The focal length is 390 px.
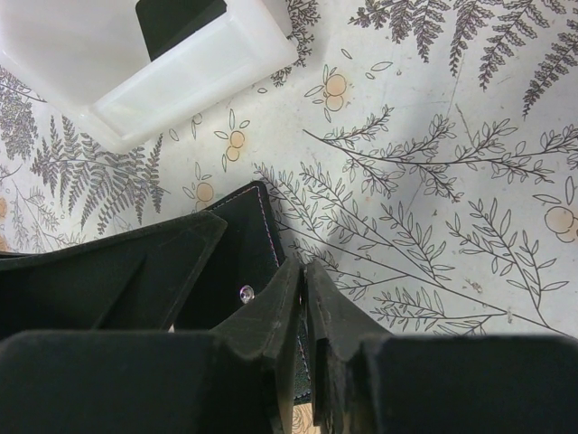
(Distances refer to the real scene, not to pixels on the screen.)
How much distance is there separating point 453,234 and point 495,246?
0.016 metres

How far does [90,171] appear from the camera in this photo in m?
0.280

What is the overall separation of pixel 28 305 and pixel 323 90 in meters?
0.148

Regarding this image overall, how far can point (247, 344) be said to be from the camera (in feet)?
0.235

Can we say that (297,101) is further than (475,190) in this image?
Yes

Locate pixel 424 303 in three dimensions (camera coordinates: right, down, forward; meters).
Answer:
(0.057, 0.036, 0.161)

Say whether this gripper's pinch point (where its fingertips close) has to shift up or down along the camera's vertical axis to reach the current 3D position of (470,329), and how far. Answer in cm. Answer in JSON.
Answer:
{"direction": "down", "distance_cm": 2.5}

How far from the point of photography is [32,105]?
1.032ft

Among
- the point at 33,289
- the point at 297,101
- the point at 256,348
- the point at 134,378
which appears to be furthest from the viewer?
the point at 297,101

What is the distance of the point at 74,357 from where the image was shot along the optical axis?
0.033 metres

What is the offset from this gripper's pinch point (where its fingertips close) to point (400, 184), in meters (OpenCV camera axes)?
(0.042, -0.034, 0.015)

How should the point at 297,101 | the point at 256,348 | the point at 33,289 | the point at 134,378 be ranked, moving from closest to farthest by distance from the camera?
the point at 134,378 < the point at 256,348 < the point at 33,289 < the point at 297,101

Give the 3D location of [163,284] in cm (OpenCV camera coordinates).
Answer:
(-5.1, 2.8, 16.2)

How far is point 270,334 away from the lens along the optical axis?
7.9 centimetres

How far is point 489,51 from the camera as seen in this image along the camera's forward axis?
142 mm

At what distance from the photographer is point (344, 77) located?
0.174m

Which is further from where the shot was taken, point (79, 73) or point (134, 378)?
point (79, 73)

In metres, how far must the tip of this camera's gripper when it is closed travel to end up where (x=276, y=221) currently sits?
0.053

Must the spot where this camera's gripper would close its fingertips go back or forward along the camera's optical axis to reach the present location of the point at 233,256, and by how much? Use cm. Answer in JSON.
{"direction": "forward", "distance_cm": 4.5}

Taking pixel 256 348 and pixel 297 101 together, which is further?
pixel 297 101

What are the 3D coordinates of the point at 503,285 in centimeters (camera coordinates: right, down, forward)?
(8.2, 2.6, 14.5)

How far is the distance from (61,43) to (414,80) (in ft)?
0.556

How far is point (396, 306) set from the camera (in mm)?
168

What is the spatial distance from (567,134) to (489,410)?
138 millimetres

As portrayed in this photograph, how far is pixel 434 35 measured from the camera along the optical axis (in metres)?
0.152

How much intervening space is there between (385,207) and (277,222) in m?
0.057
